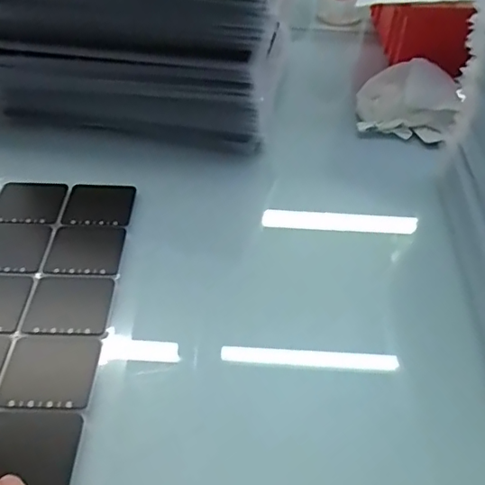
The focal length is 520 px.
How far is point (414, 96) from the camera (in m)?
0.498
